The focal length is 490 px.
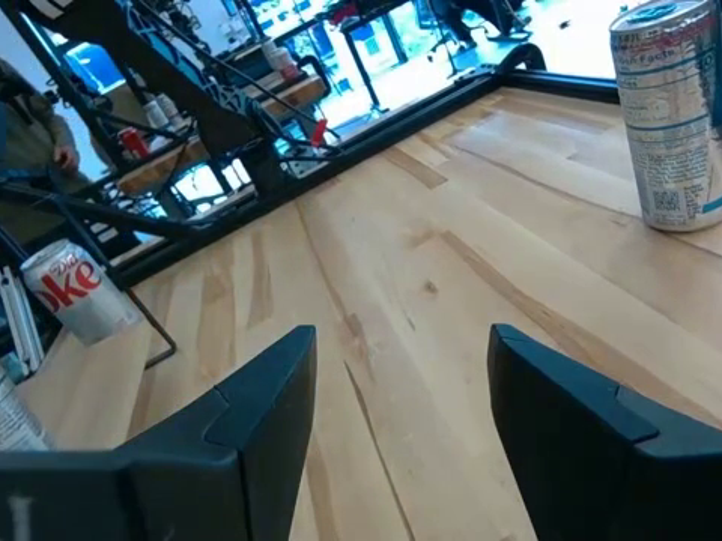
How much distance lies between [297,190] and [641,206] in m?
0.481

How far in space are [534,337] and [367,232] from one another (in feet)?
0.834

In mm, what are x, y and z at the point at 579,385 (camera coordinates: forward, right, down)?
(75, 34, 18)

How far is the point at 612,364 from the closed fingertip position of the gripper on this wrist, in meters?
0.197

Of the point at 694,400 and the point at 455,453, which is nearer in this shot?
the point at 694,400

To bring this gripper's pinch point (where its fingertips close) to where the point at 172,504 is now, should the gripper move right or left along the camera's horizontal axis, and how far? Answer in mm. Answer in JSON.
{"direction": "left", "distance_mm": 29}

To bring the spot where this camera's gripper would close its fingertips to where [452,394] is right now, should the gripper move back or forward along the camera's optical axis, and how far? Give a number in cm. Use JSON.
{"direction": "forward", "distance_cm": 18.3}

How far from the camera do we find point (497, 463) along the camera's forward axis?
0.243 meters

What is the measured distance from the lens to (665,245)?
0.313m

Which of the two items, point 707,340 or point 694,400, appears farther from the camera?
point 707,340

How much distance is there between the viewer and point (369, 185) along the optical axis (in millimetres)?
626

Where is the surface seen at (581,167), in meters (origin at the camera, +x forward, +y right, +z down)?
(0.438, 0.199, -0.093)

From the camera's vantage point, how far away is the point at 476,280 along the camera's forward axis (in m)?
0.372

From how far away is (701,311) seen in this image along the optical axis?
10.27 inches

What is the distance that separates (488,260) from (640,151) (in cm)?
13.0

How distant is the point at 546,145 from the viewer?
1.646 feet

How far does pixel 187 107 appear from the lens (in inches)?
22.93

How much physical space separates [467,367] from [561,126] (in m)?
0.342

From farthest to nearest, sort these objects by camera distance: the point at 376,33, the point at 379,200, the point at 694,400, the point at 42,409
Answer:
1. the point at 376,33
2. the point at 379,200
3. the point at 42,409
4. the point at 694,400

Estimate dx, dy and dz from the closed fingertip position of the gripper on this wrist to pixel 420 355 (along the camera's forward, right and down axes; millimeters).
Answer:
(223, 28, 39)

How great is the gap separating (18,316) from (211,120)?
1.093ft

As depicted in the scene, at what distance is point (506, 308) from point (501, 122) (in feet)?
1.157

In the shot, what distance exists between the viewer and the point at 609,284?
1.008 feet

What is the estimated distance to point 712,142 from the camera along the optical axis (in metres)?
0.279

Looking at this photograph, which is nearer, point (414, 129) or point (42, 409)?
point (42, 409)

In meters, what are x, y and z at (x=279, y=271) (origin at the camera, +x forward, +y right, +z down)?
(0.538, -0.089, 0.001)

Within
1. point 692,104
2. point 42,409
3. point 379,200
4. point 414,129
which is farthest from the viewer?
point 414,129
